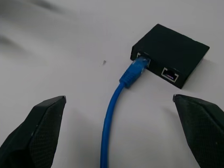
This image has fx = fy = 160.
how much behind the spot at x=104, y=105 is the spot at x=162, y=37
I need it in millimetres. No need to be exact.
~26 millimetres
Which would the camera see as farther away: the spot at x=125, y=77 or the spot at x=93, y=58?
the spot at x=93, y=58
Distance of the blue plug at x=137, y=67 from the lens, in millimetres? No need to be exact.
~145 millimetres
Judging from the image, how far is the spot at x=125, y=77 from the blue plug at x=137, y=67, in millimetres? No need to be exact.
~15 millimetres
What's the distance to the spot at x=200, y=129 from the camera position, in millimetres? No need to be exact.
~76 millimetres
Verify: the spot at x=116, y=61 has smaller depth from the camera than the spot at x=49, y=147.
no
